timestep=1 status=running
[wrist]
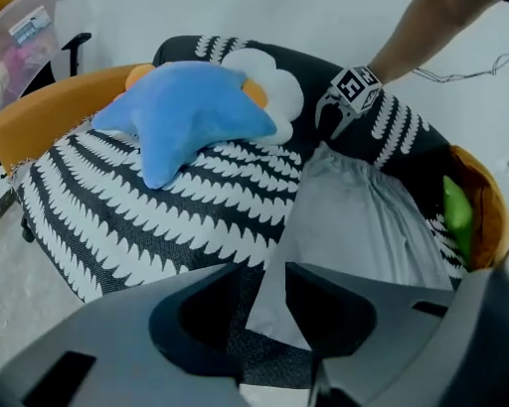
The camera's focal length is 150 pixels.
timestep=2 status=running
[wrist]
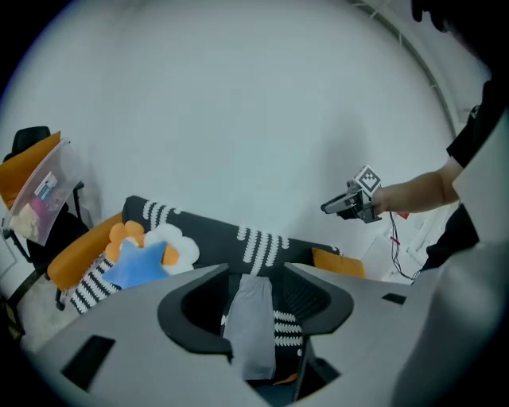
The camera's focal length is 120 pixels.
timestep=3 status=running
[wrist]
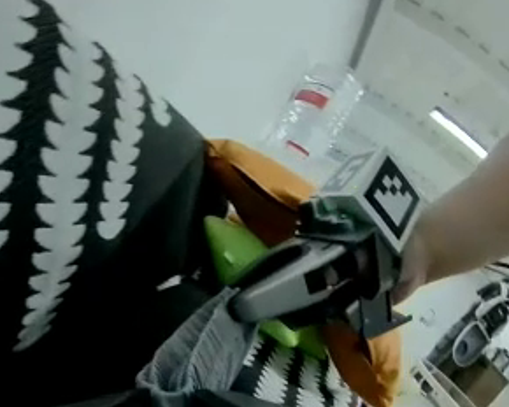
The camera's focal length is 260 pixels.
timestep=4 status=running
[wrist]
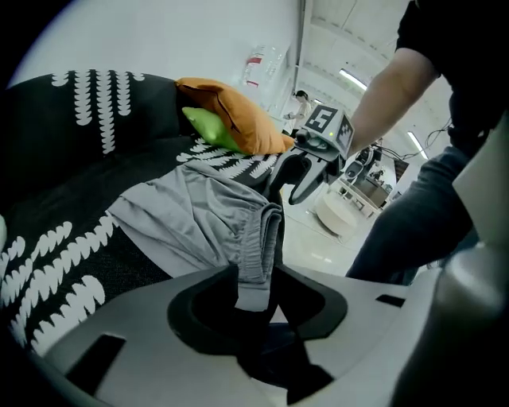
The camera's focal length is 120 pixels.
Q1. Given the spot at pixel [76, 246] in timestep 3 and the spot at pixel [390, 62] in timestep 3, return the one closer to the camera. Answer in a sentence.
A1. Between the spot at pixel [76, 246] in timestep 3 and the spot at pixel [390, 62] in timestep 3, the one more in the foreground is the spot at pixel [76, 246] in timestep 3.

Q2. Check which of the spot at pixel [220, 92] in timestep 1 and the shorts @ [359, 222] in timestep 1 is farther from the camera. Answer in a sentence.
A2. Looking at the spot at pixel [220, 92] in timestep 1 and the shorts @ [359, 222] in timestep 1, the one further back is the shorts @ [359, 222] in timestep 1.

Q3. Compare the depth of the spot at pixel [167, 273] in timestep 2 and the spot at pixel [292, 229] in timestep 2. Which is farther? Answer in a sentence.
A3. As for the spot at pixel [167, 273] in timestep 2 and the spot at pixel [292, 229] in timestep 2, the farther away is the spot at pixel [292, 229] in timestep 2.

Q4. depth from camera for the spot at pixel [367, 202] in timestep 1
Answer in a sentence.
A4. From where the picture was taken, the spot at pixel [367, 202] in timestep 1 is about 299 mm away.

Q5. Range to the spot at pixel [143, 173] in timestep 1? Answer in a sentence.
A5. The camera is separated from the spot at pixel [143, 173] in timestep 1 by 181 mm.

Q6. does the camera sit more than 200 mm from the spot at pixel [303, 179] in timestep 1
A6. Yep

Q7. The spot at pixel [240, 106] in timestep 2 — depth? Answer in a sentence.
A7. The spot at pixel [240, 106] in timestep 2 lies at roughly 461 mm from the camera.

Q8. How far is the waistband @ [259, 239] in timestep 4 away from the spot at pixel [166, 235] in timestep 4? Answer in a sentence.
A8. The vector from the waistband @ [259, 239] in timestep 4 to the spot at pixel [166, 235] in timestep 4 has a length of 132 mm.

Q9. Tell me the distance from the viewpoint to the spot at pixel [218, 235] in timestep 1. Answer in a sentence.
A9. The image puts the spot at pixel [218, 235] in timestep 1 at a depth of 174 mm.

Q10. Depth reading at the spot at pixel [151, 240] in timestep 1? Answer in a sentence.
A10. The spot at pixel [151, 240] in timestep 1 has a depth from the camera of 156 mm.

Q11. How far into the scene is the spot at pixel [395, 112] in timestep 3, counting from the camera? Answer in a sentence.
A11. By my estimate, the spot at pixel [395, 112] in timestep 3 is 4066 mm from the camera.

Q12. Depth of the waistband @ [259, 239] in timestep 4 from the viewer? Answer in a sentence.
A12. Seen from the camera, the waistband @ [259, 239] in timestep 4 lies at a depth of 175 mm.

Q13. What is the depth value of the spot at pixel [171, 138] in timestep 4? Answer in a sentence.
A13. Measured from the camera, the spot at pixel [171, 138] in timestep 4 is 408 mm away.

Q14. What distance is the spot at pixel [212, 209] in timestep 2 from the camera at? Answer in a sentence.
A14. From the lens, the spot at pixel [212, 209] in timestep 2 is about 648 mm away.

